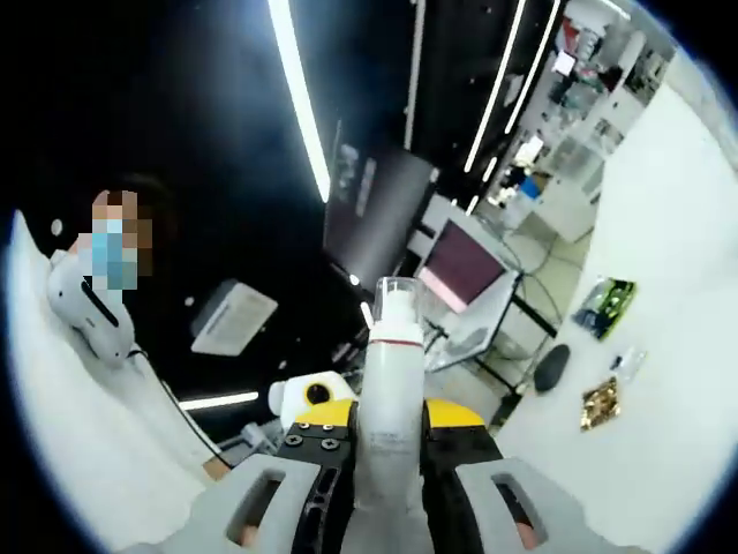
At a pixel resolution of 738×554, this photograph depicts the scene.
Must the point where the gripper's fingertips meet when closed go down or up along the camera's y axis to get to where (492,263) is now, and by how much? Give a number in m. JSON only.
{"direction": "up", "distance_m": 0.126}

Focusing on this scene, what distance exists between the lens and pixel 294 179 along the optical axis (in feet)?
6.93

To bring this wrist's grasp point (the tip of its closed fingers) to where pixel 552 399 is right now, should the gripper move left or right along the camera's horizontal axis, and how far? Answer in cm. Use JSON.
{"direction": "right", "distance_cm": 26.2}

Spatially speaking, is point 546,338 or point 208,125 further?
point 546,338

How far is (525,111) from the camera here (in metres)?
3.61

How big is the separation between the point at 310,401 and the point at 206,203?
2.11 metres

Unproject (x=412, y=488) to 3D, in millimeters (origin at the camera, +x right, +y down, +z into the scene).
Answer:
(11, 79, 73)

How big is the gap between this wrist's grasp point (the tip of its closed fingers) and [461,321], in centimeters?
68.0

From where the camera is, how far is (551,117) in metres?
3.19

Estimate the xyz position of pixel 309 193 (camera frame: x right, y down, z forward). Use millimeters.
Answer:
(-799, -1024, 2367)

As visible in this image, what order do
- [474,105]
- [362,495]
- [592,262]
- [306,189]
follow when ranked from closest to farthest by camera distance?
[362,495] → [592,262] → [306,189] → [474,105]

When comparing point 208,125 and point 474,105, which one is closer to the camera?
point 208,125

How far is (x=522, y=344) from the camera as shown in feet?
5.61

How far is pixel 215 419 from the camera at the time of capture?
299.3 centimetres

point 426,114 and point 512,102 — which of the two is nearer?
point 426,114

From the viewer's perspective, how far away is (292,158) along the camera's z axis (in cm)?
192.0

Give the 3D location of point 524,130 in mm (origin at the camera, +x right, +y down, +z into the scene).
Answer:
(3111, -3548, 3945)

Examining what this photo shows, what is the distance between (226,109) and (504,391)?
2.96 m

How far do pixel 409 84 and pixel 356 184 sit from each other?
104.54 inches

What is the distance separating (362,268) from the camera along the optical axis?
94.7 centimetres

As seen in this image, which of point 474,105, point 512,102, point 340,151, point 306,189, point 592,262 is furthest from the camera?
point 512,102

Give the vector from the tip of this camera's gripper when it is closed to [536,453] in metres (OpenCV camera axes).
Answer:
(0.204, 0.176, 0.111)

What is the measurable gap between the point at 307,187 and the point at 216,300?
1.48 metres

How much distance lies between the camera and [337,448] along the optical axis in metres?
0.07

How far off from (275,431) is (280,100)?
5.04 meters

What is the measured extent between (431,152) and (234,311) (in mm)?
3804

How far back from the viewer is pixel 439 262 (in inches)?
30.71
